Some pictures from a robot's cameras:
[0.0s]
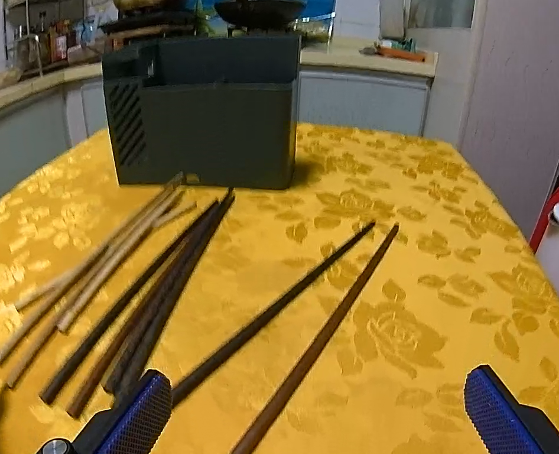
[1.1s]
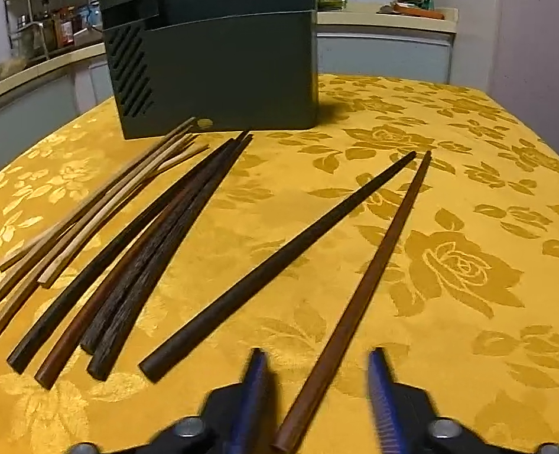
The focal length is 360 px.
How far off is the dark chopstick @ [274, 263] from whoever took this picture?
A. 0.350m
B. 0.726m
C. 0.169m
C. 0.169m
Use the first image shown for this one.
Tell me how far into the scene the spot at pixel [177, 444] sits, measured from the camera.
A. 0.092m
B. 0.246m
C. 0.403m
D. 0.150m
D. 0.150m
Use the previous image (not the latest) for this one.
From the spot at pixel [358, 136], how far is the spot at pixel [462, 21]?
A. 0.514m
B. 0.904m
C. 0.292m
A. 0.514m
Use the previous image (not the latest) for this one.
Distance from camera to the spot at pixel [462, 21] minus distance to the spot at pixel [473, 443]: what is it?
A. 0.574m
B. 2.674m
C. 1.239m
A. 0.574m
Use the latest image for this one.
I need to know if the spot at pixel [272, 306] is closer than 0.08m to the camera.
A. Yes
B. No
B. No
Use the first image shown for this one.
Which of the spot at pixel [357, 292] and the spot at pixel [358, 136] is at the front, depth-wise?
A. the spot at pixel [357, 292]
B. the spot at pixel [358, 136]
A. the spot at pixel [357, 292]
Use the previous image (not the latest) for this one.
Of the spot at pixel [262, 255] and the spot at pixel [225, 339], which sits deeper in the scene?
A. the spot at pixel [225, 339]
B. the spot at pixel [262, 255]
B. the spot at pixel [262, 255]
